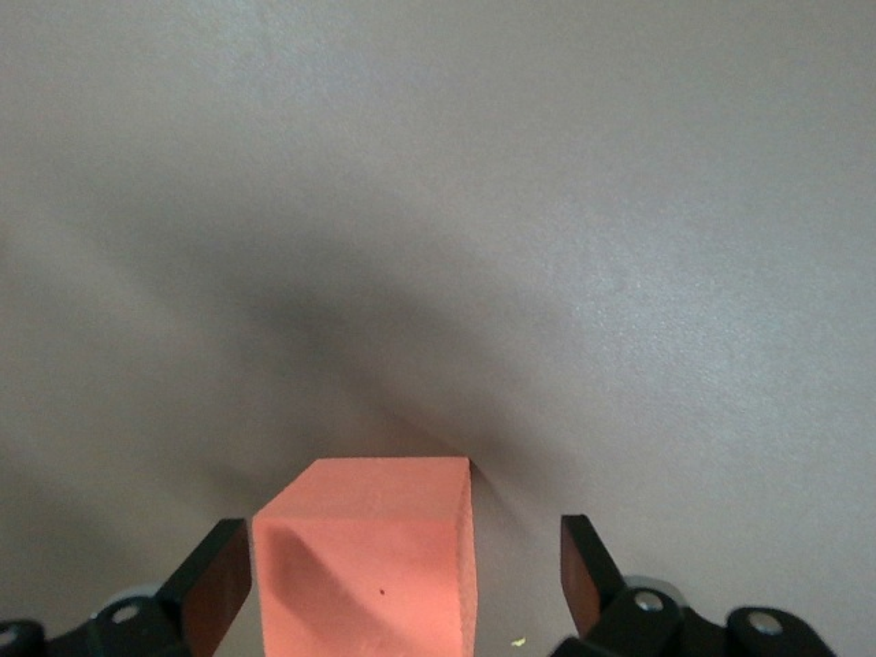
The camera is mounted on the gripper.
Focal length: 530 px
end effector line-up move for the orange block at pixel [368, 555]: left by 0.9 cm and down by 0.0 cm
